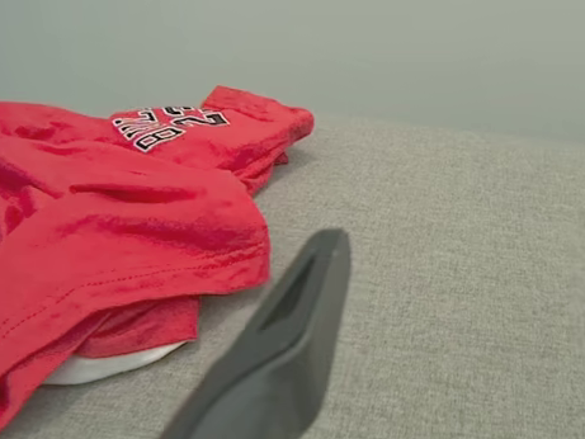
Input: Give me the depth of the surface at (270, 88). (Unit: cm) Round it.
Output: 80 centimetres
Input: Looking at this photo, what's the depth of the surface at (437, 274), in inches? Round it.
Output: 11 inches
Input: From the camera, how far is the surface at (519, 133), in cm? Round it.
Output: 72 centimetres
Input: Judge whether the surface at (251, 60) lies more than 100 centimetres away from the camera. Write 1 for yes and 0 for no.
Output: 0
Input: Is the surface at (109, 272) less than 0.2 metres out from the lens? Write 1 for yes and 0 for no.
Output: 0
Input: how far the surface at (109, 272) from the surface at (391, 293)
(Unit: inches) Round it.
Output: 5 inches
